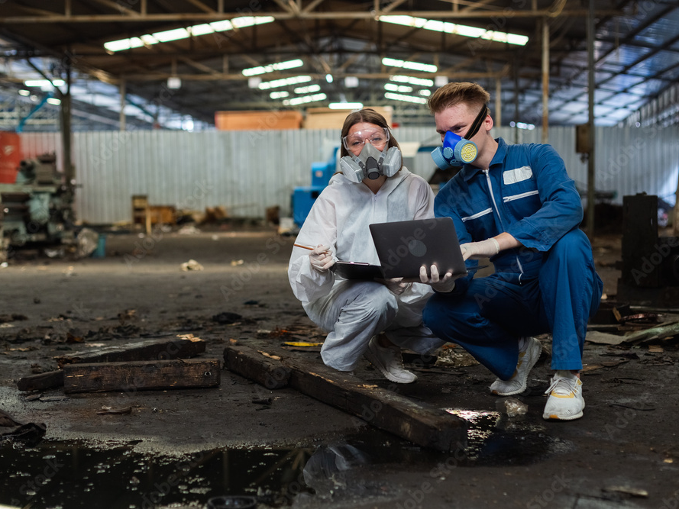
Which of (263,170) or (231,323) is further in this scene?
(263,170)

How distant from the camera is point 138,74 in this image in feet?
67.2

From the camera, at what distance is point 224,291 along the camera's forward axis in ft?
23.6

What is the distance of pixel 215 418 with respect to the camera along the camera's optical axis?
112 inches

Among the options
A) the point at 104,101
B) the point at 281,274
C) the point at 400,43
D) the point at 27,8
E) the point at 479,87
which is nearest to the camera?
the point at 479,87

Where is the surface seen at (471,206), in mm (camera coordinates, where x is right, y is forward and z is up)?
(600, 3012, 218)

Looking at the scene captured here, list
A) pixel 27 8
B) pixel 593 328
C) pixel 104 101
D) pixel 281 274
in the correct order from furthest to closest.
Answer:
1. pixel 104 101
2. pixel 27 8
3. pixel 281 274
4. pixel 593 328

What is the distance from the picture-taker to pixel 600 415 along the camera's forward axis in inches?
109

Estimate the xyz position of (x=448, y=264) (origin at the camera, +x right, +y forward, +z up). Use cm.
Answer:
(43, 262, -4)

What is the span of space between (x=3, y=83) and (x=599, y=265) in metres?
17.8

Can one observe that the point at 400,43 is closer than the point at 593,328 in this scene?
No

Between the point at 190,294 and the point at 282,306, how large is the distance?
53.0 inches

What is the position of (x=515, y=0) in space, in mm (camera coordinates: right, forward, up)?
(3743, 14141, 5420)

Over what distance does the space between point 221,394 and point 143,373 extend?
41cm

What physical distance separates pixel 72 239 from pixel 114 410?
9.39 meters

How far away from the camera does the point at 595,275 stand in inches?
110

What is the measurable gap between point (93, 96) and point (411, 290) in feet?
77.3

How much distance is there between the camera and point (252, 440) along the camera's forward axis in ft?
8.32

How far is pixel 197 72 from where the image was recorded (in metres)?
21.9

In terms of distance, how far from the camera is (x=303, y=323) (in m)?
5.15

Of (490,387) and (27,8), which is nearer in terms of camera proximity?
(490,387)

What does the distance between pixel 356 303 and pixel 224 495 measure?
129cm

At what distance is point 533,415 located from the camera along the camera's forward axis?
9.12 feet
